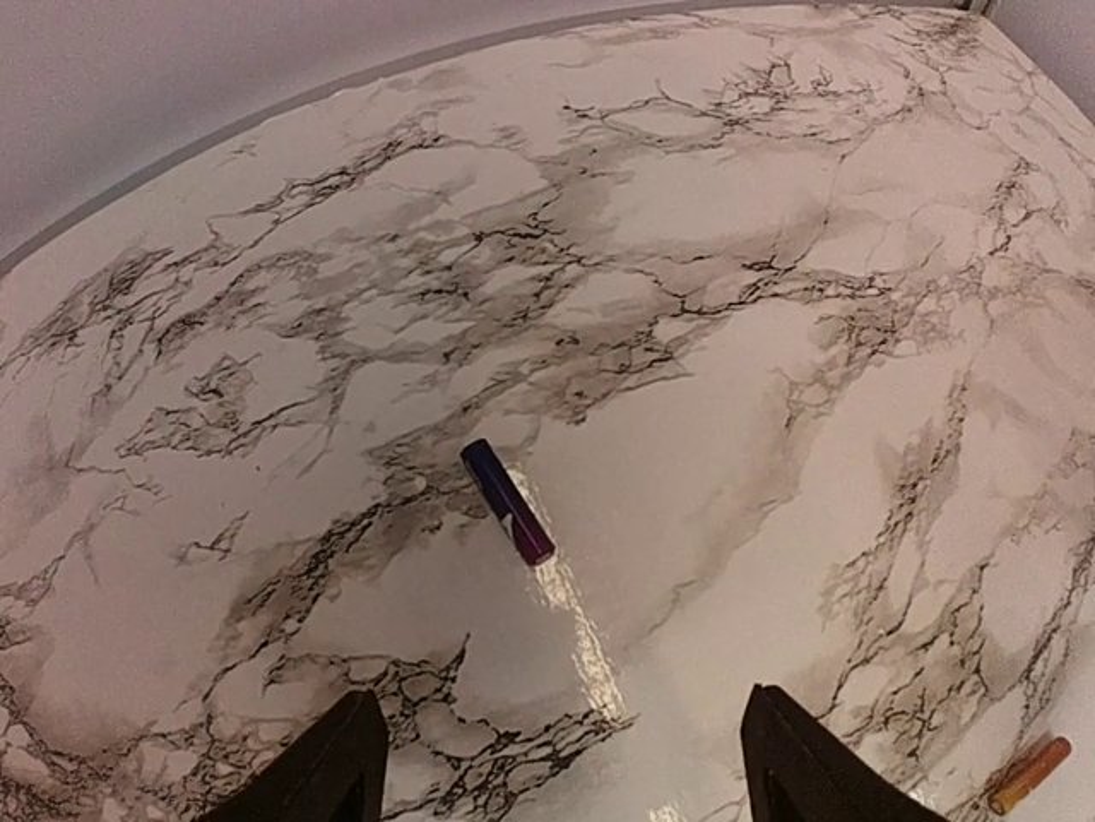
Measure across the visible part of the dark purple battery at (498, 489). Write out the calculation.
Actual size: about 4.4 cm
Edge pixels: (469, 444), (543, 559)
Size in pixels = sqrt((543 - 469)^2 + (559 - 444)^2) = 137 px
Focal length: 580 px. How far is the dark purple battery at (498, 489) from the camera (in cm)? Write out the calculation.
Distance = focal length * actual size / size in pixels = 580 * 4.4 / 137 = 18.6 cm
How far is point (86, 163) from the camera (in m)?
0.243
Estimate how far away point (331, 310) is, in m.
0.212
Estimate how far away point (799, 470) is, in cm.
19.3
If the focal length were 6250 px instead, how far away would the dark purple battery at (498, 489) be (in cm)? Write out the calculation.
Distance = focal length * actual size / size in pixels = 6250 * 4.4 / 137 = 200.7 cm
